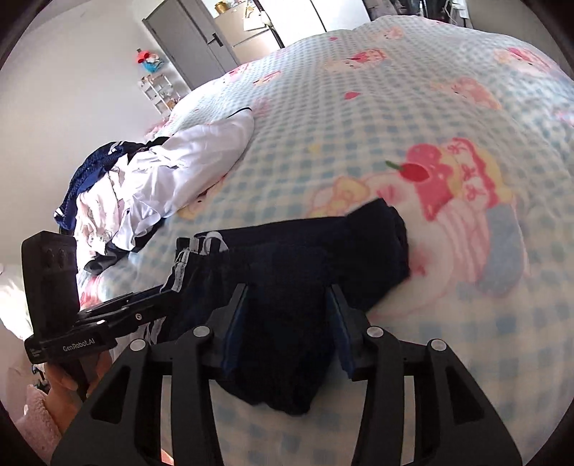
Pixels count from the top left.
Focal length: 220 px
### Along the viewing direction, how far away is the point at (294, 125)? Give it in cm.
around 35.2 cm

### Along the viewing direction, how far away is the point at (219, 214)? Give it in cm.
around 27.0 cm

### Along the viewing direction, how far away is the point at (348, 175)? Give it in cm.
around 22.4 cm

### Along the viewing direction, how far away is the point at (285, 152)? Give it in cm.
around 30.8 cm

### Along the viewing direction, how far away is the point at (277, 380)? Give it in cm.
around 10.7 cm

### Along the viewing direction, how far away is the point at (292, 184)? Give it in cm.
around 25.0 cm

### Report the depth value at the point at (307, 401). Give it in cm.
around 10.5 cm

